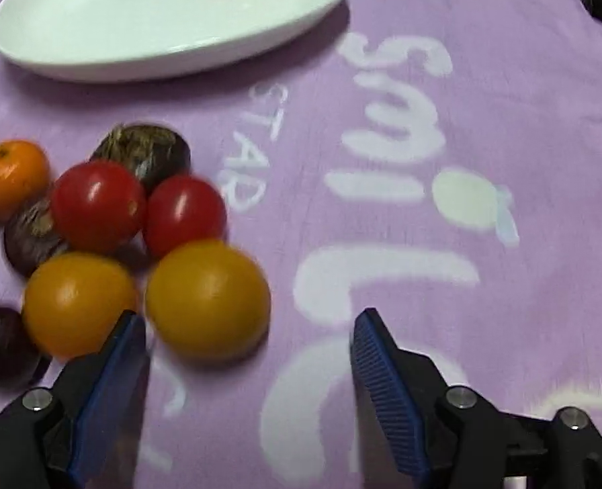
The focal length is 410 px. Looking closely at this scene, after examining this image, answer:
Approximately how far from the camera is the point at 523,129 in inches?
7.51

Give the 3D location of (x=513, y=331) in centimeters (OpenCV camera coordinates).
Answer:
(7.7, 3.2, 13.3)

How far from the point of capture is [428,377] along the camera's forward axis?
89mm

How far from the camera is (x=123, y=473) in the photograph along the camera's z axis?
0.335 ft

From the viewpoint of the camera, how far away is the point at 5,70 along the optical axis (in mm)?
208

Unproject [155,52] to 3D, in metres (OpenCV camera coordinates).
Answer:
(-0.062, -0.084, 0.159)

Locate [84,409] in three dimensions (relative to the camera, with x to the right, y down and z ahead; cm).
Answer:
(-4.3, 3.5, 7.1)

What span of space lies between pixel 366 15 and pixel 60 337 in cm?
25.9

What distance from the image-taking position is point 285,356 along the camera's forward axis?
12.9cm

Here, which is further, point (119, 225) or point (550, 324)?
point (550, 324)

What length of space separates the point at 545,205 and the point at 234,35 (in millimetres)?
161

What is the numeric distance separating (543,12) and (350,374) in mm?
348

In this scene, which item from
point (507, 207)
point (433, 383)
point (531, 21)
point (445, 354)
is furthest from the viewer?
point (531, 21)

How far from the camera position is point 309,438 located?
0.375ft

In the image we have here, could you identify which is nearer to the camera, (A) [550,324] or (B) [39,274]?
(B) [39,274]

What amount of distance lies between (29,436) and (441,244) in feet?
0.472

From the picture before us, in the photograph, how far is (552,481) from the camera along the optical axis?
5.9cm

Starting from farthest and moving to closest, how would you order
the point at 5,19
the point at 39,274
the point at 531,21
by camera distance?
the point at 531,21
the point at 5,19
the point at 39,274

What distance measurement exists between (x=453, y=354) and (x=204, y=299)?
8.3cm

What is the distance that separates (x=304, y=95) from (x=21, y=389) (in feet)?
0.592

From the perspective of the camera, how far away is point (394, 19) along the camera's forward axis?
0.246 m

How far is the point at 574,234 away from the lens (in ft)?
0.512

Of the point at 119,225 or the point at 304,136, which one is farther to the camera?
the point at 304,136
